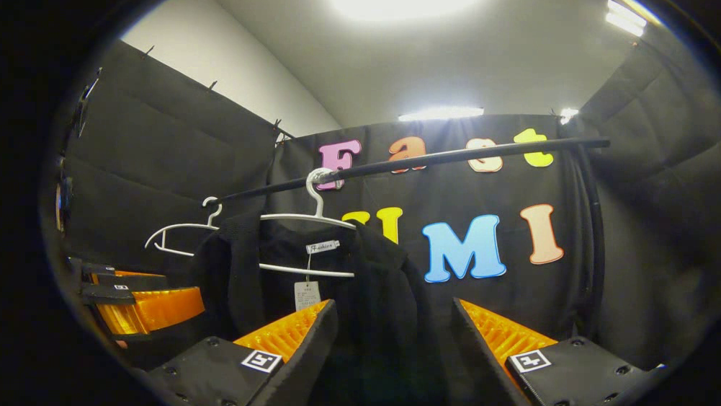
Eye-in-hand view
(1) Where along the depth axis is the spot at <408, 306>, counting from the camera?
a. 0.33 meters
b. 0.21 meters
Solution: a
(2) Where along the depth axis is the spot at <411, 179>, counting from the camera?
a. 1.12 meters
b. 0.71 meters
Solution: a
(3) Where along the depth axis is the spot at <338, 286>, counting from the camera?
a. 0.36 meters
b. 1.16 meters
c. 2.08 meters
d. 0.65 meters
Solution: a
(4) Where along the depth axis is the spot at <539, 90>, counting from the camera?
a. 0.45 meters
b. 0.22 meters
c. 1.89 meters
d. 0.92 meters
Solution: c
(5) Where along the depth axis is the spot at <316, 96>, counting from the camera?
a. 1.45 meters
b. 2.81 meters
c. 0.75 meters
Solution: b
